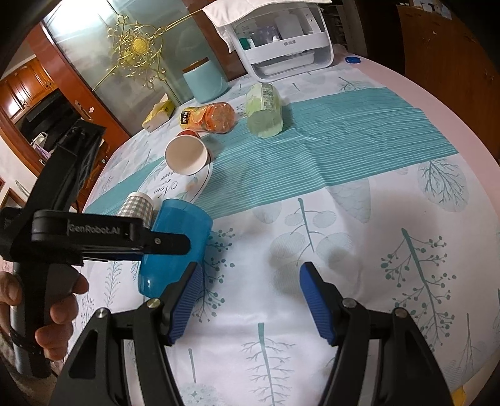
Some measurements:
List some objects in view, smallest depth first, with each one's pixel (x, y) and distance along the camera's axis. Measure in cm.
- green plastic bottle: [263, 107], 25.0 cm
- checkered paper cup: [139, 205], 26.0 cm
- white paper cup: [186, 154], 29.5 cm
- light blue canister: [206, 83], 45.5 cm
- yellow tissue pack: [162, 111], 53.5 cm

